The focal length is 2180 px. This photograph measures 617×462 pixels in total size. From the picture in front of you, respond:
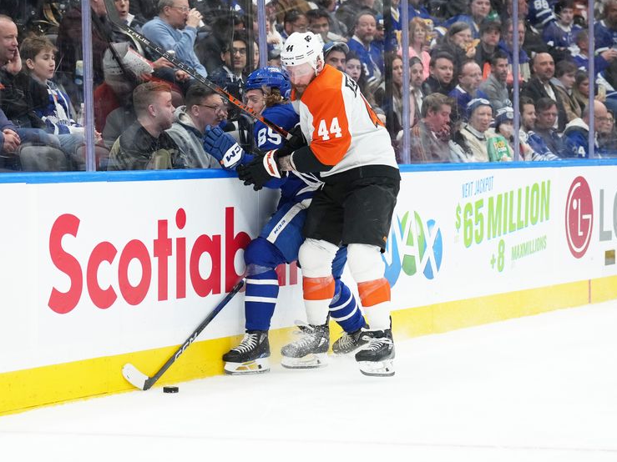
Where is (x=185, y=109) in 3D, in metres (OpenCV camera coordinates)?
(-0.51, -0.50, 9.04)

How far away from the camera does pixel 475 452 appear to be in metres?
6.02

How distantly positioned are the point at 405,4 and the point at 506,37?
1506 millimetres

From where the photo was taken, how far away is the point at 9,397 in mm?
6925

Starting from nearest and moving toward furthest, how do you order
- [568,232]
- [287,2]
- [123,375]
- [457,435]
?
[457,435]
[123,375]
[287,2]
[568,232]

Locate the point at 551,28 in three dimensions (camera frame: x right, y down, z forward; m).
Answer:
(1.49, -1.24, 13.42)

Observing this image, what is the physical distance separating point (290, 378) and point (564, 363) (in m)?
1.24

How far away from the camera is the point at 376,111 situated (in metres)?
11.0

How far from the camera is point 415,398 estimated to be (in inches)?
298

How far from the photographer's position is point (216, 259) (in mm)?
8554

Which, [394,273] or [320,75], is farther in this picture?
[394,273]

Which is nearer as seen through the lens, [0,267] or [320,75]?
[0,267]

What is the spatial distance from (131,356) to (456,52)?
15.4ft

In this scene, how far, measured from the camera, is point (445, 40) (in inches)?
467

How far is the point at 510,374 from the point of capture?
27.8ft

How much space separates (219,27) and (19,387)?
2707mm

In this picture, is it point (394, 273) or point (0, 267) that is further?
point (394, 273)

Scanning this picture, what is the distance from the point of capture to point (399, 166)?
34.6 ft

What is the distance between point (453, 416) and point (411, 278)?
3.53 metres

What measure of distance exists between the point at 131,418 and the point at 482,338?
3.74 metres

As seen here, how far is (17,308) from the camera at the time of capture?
6980mm

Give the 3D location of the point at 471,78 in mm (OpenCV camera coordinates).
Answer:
(911, -852, 12220)

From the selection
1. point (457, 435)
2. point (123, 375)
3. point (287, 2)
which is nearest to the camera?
point (457, 435)
